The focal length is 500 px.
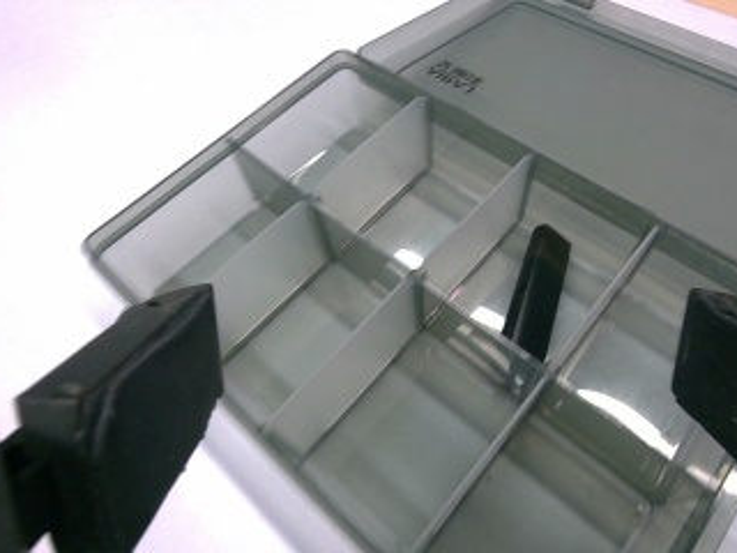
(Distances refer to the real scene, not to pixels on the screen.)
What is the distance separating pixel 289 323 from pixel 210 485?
6.2cm

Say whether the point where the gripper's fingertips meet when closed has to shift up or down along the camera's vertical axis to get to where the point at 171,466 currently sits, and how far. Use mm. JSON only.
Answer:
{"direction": "down", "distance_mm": 21}

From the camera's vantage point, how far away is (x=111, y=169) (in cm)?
25.3

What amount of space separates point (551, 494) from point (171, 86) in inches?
10.63

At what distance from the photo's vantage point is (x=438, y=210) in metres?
0.215

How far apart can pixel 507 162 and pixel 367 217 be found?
62 millimetres

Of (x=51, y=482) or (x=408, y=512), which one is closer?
(x=51, y=482)

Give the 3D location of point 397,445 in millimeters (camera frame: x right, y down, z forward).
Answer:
(10, 57, 169)

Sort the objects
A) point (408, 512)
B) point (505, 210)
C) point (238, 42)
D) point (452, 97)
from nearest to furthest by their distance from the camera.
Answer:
point (408, 512), point (505, 210), point (452, 97), point (238, 42)

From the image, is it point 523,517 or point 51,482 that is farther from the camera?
point 523,517

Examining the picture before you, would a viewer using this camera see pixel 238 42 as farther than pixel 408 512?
Yes

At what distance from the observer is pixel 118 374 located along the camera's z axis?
6.4 cm

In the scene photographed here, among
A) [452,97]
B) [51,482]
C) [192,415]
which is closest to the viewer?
[51,482]

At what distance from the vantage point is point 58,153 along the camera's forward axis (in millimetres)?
263

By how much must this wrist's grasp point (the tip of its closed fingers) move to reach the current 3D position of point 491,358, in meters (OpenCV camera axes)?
(0.025, 0.021, 0.053)

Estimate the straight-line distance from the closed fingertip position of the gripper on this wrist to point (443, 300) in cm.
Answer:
3.8

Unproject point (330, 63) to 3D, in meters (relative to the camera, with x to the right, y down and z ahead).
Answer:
(-0.016, -0.091, 0.215)

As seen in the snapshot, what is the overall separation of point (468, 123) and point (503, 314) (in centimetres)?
7.4

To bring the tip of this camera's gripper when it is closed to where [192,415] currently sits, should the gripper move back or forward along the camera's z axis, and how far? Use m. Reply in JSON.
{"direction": "back", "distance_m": 0.032}

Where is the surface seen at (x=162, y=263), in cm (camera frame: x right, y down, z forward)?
(-8.2, -0.5, 20.5)

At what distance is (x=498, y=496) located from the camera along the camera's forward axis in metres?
0.157

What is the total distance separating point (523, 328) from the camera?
0.579 feet

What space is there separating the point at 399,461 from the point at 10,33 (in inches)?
13.78

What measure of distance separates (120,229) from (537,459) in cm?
16.3

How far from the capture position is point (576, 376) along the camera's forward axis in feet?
0.565

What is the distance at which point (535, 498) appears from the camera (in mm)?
155

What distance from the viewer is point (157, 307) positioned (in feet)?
0.270
